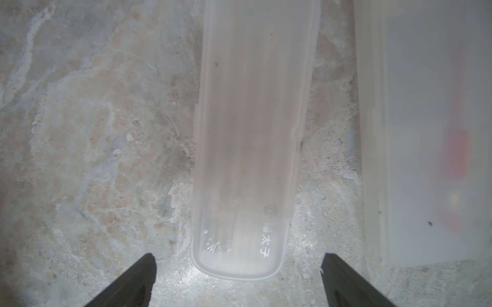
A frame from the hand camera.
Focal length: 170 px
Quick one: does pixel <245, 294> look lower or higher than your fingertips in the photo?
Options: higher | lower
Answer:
lower
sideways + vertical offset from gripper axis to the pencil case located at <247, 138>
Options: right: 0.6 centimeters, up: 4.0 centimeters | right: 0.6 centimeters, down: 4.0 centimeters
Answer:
right: 0.6 centimeters, up: 4.0 centimeters
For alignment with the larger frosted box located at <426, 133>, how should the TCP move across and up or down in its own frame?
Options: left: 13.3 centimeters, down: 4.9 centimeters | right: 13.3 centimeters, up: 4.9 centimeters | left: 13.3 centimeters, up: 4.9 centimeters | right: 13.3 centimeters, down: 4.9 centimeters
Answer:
right: 13.3 centimeters, up: 4.9 centimeters
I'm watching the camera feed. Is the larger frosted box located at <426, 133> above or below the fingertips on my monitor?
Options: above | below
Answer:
above
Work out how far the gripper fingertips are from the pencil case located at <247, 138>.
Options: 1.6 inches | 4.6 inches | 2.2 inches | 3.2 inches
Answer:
3.2 inches
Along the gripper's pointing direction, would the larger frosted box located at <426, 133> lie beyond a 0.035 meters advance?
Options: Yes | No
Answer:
Yes
